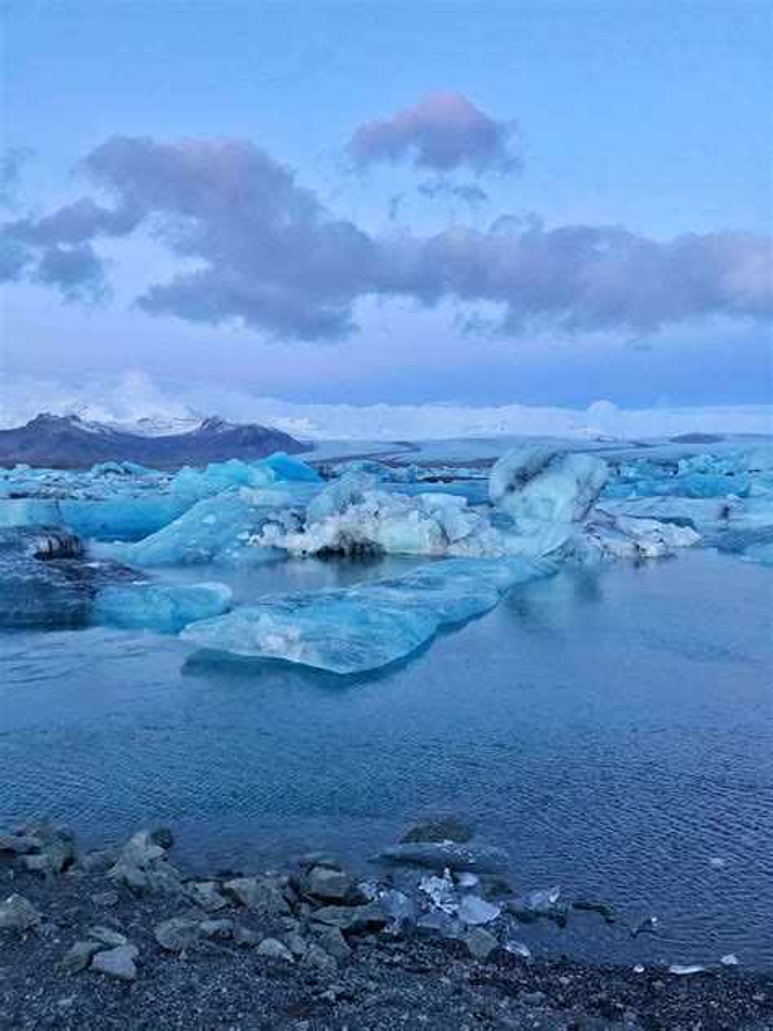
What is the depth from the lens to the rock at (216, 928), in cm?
277.7
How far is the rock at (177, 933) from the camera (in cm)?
266.6
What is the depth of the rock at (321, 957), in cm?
261.1
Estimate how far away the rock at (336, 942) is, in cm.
274.6
